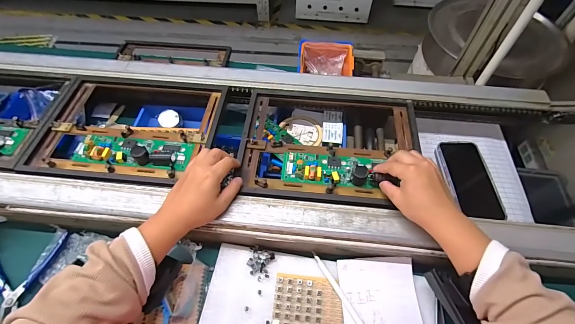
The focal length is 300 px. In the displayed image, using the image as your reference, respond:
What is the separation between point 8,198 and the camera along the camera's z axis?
0.444m

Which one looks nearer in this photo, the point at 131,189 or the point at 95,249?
the point at 95,249

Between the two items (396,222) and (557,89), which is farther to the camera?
(557,89)

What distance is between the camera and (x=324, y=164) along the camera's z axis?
48.2cm

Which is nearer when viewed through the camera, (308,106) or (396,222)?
(396,222)

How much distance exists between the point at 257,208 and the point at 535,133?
1.366 metres

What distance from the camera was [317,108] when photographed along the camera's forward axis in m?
0.610

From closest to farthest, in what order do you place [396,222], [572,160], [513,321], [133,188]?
1. [513,321]
2. [396,222]
3. [133,188]
4. [572,160]

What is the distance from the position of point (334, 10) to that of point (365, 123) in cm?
175.7

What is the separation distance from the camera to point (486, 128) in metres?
0.662

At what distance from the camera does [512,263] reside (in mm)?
311

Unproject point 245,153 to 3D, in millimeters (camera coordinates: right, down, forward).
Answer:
(-70, -14, 494)

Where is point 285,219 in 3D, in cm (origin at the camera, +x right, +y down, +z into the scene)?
(-0.2, 8.1, 41.7)

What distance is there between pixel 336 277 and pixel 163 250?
23.8 cm

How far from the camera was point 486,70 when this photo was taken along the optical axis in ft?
2.428

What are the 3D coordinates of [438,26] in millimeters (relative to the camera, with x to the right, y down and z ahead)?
(514, -460, 1008)

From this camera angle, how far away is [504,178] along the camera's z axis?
58.2cm

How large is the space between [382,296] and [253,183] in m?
0.247

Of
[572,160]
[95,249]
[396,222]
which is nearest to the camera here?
[95,249]

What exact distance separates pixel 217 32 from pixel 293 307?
2.142 metres

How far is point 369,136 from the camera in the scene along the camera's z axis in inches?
23.09

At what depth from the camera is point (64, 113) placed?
54.8cm

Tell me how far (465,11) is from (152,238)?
1237 millimetres
